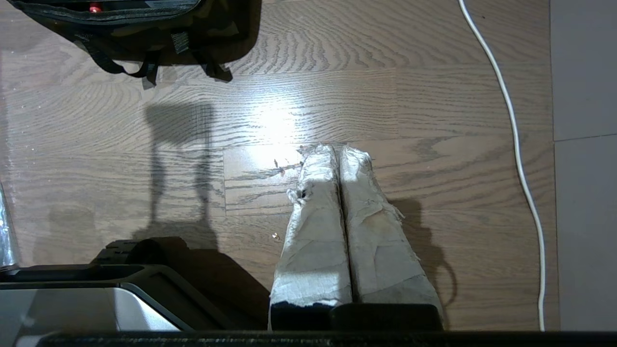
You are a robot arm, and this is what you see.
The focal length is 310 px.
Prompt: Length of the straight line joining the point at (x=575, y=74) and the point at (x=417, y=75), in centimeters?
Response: 24.5 centimeters

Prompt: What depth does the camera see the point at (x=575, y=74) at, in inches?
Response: 19.6 inches

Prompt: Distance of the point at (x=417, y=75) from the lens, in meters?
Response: 0.560 meters

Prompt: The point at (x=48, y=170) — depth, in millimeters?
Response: 603 millimeters

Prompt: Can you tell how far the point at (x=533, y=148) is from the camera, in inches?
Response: 21.8 inches

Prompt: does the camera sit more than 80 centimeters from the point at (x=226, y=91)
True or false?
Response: false

